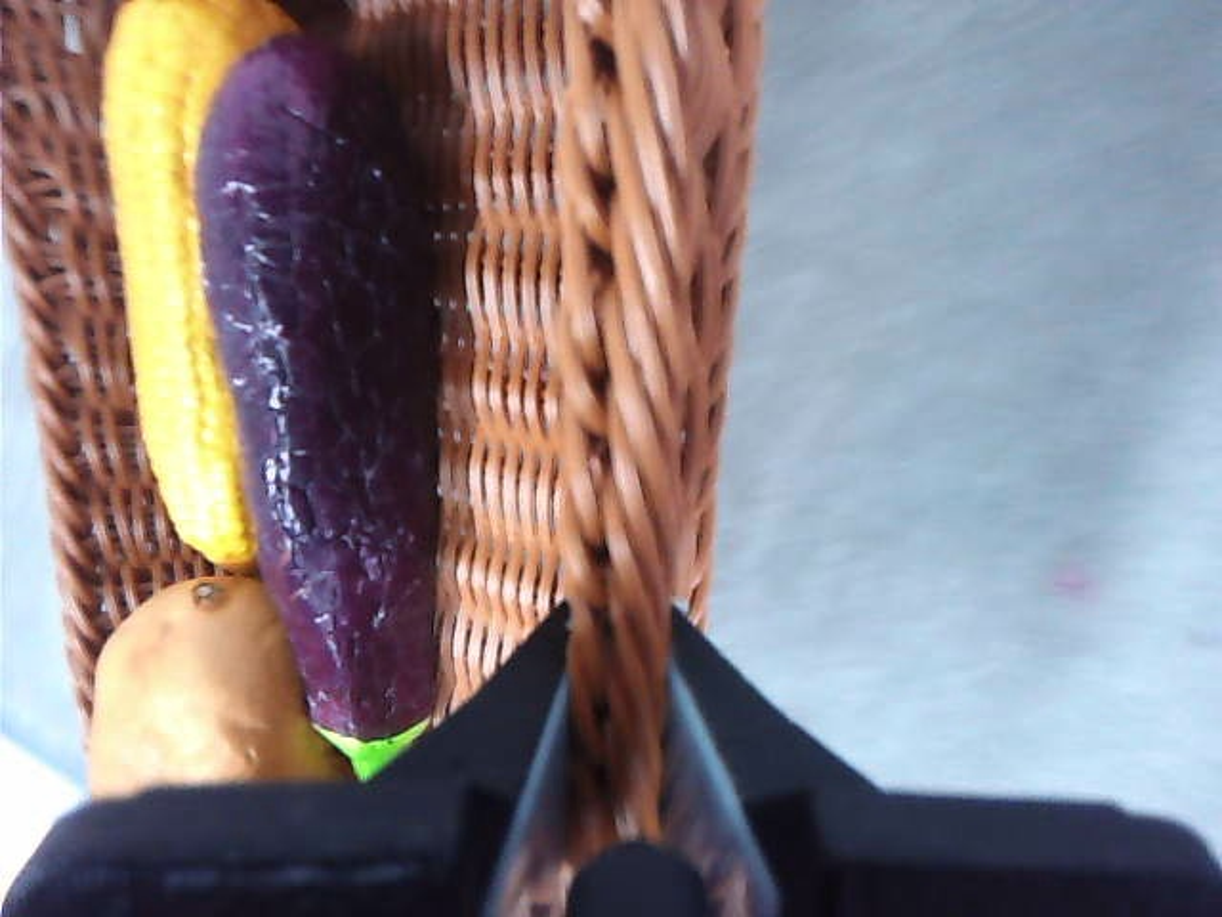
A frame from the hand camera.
farther of the yellow corn cob and the wicker basket:
The yellow corn cob.
farther one between the brown potato and the purple eggplant:
The brown potato.
max dimension of the purple eggplant:
14.5 cm.
the purple eggplant breadth:
4.0 cm.
